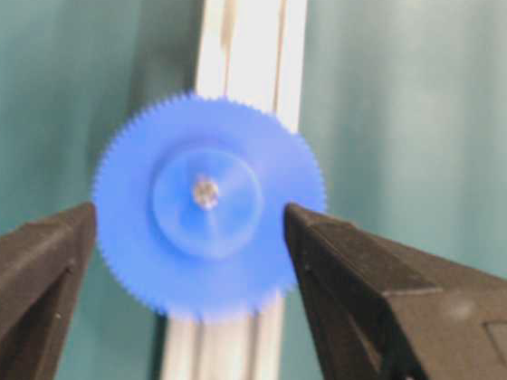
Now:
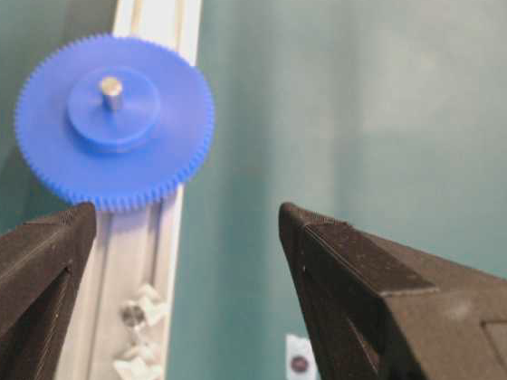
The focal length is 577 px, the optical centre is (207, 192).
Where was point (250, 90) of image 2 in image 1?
[354, 132]
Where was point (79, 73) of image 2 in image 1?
[156, 145]
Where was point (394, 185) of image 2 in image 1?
out of view
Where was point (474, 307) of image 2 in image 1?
on the gripper
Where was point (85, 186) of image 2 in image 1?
[169, 294]
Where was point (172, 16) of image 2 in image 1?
[262, 39]
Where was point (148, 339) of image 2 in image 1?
out of view
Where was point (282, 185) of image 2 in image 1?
hidden
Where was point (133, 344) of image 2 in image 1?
out of view
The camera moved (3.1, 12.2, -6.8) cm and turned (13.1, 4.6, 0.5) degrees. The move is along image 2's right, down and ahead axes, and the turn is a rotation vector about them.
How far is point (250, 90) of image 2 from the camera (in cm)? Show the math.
Same point in image 1: (354, 132)
Lens distortion: small
Corrected for the turn = (354, 132) rotated by (-13.1, -4.6, -0.5) degrees = (306, 263)
Parallax in y = 263 − 90 = 173 px
Pixels from centre = 263 − 192 = 71 px
Depth = (focal length × move down − pixels from centre × move ahead) ÷ parallax = (577 × 12.2 − 71 × (-6.8)) ÷ 173 = (7039.4 − (-482.8)) ÷ 173 = 7522.2 ÷ 173 = 43.5 cm
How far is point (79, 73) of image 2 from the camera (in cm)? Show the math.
Same point in image 1: (156, 145)
Lens distortion: small
Corrected for the turn = (156, 145) rotated by (-13.1, -4.6, -0.5) degrees = (108, 279)
Parallax in y = 279 − 73 = 206 px
Pixels from centre = 279 − 192 = 87 px
Depth = (focal length × move down − pixels from centre × move ahead) ÷ parallax = (577 × 12.2 − 87 × (-6.8)) ÷ 206 = (7039.4 − (-591.6)) ÷ 206 = 7631 ÷ 206 = 37.0 cm
